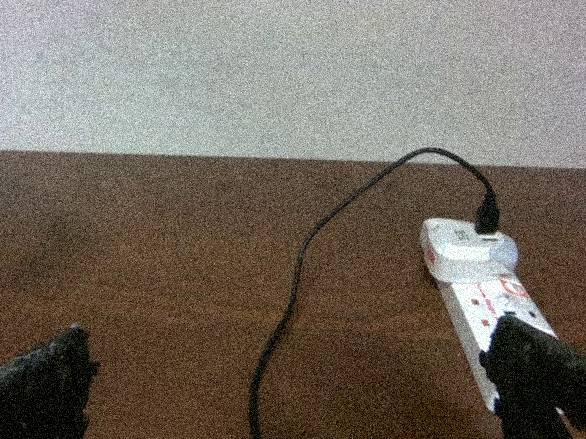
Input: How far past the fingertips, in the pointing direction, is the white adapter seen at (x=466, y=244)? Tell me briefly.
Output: The white adapter seen at (x=466, y=244): 8.4 in.
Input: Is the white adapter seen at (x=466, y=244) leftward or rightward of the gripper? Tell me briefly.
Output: The white adapter seen at (x=466, y=244)? right.
